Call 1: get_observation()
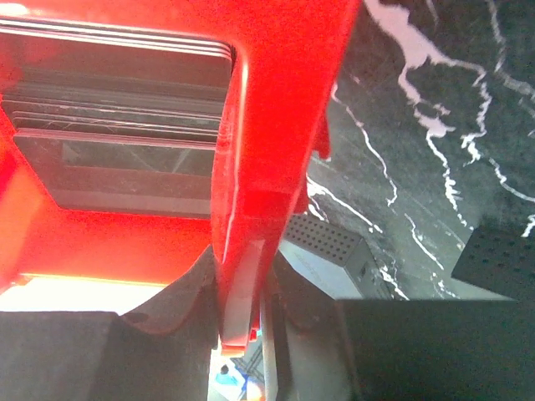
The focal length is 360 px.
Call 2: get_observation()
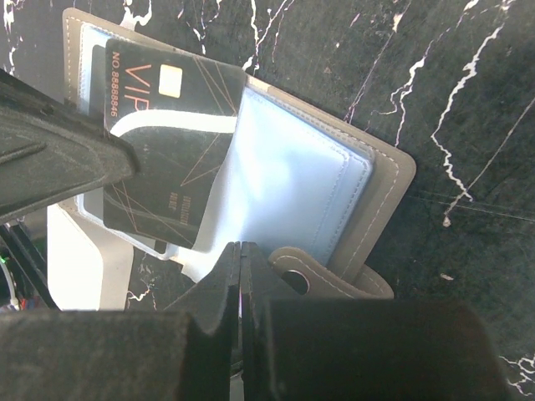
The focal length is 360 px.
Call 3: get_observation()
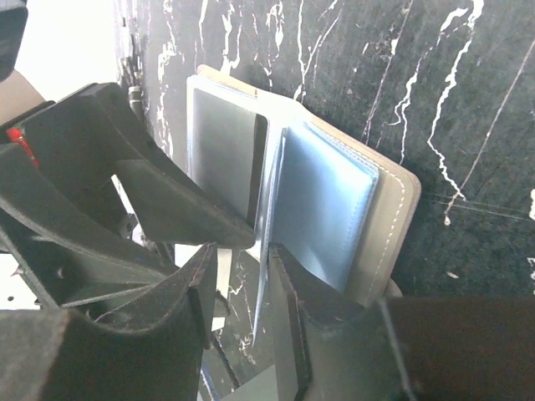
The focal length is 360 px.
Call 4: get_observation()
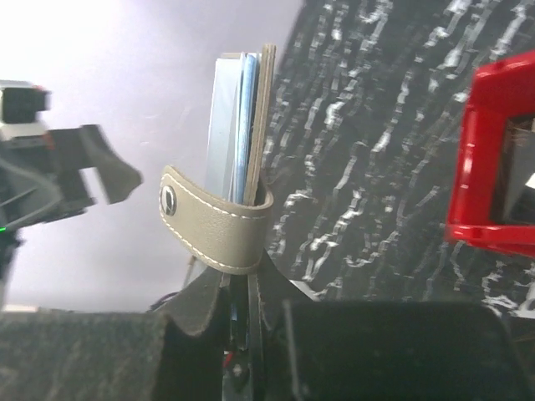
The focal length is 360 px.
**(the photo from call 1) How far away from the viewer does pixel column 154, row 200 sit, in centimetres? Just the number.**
18.0

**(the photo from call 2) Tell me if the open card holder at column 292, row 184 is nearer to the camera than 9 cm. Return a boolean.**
False

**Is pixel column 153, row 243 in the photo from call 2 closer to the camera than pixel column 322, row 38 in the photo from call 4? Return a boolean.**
True

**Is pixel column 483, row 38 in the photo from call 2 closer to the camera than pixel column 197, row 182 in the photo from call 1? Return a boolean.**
True

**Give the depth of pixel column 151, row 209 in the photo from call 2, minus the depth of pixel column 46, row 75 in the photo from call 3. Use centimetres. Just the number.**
-39.5

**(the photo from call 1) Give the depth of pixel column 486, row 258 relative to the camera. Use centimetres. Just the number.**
14.2

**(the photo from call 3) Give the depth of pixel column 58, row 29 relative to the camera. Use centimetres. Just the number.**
53.0

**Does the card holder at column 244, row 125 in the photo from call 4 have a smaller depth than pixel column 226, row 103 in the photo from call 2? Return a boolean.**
True

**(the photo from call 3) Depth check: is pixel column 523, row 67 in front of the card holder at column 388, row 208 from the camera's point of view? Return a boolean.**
True

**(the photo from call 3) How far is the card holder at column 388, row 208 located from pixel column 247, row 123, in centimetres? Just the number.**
8.7

